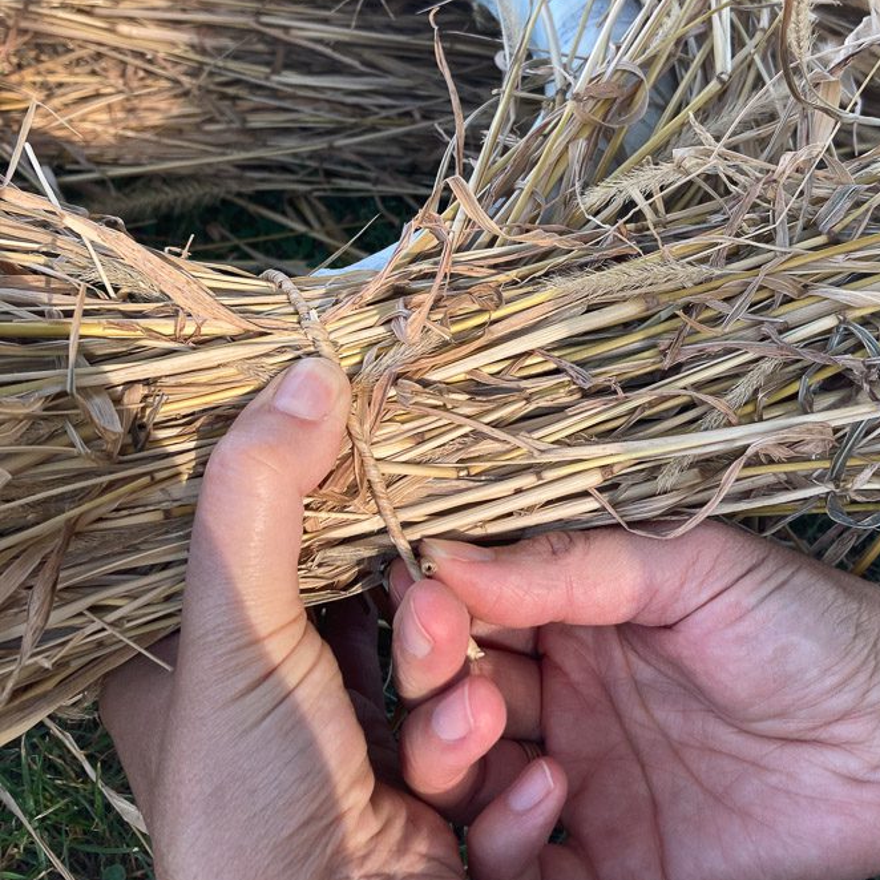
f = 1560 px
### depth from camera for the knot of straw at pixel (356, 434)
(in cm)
From the look of it, the knot of straw at pixel (356, 434) is 30.3 cm from the camera.

